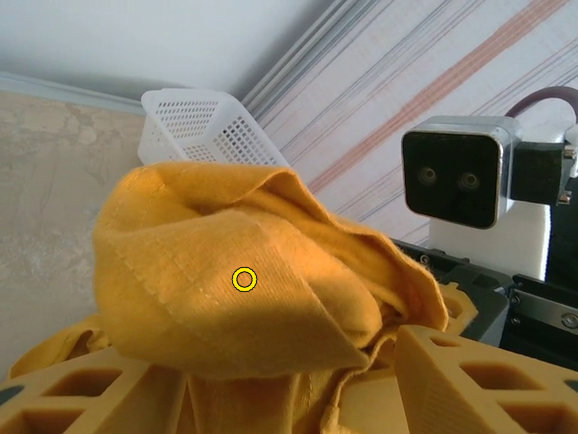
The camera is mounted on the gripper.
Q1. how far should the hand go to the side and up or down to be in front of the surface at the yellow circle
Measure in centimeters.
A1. Move 0.8 centimeters left and 3.5 centimeters up to align with the surface at the yellow circle.

